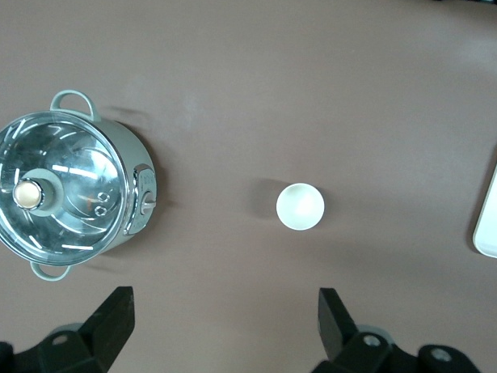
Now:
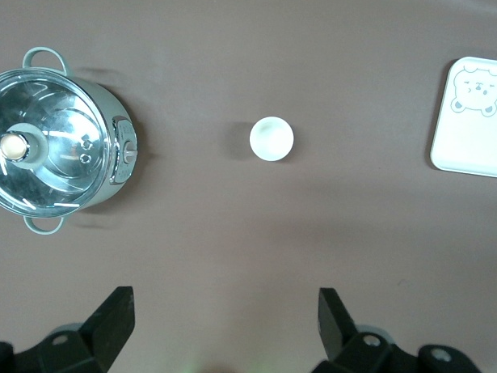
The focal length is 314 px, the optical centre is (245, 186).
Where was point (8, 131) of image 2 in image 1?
[23, 178]
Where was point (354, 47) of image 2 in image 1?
[398, 113]
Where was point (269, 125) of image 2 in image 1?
[299, 191]
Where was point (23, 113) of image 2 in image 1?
[44, 152]
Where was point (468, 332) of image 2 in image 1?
out of view
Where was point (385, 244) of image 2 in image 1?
[411, 327]
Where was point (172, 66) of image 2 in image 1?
[203, 114]
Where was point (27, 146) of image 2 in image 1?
[42, 194]
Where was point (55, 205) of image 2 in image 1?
[65, 248]
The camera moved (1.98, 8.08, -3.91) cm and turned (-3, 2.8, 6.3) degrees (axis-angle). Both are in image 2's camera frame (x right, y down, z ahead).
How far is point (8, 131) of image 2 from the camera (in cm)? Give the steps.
In image 1: (23, 178)
Lens distortion: small
Corrected for the turn = (23, 178) rotated by (3, -2.8, -6.3) degrees = (-1, 187)
Disparity in y = 187 - 131 = 56 px
Pixels from centre = 187 - 186 = 1 px
Depth = (focal length × move down - pixels from centre × move ahead) / disparity = (314 × 8.08 - 1 × (-3.91)) / 56 = (2537.12 - (-3.91)) / 56 = 2541.03 / 56 = 45.4 cm
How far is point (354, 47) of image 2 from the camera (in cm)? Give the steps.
In image 1: (398, 113)
Lens distortion: small
Corrected for the turn = (398, 113) rotated by (3, -2.8, -6.3) degrees = (372, 82)
Disparity in y = 82 - 47 = 35 px
Pixels from centre = 82 - 186 = -104 px
Depth = (focal length × move down - pixels from centre × move ahead) / disparity = (314 × 8.08 - (-104) × (-3.91)) / 35 = (2537.12 - 406.64) / 35 = 2130.48 / 35 = 60.9 cm
